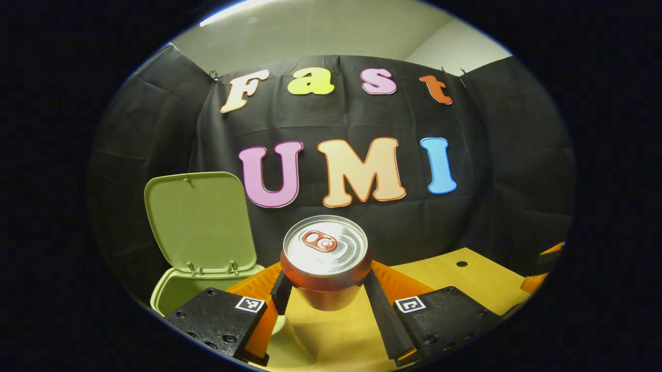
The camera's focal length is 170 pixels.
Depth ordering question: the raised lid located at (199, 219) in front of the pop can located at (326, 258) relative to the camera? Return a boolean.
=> false
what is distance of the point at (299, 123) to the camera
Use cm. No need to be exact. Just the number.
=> 64
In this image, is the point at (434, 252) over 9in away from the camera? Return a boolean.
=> true
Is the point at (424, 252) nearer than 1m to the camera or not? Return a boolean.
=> true
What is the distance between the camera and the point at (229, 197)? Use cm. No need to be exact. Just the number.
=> 22
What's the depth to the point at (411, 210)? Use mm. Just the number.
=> 603
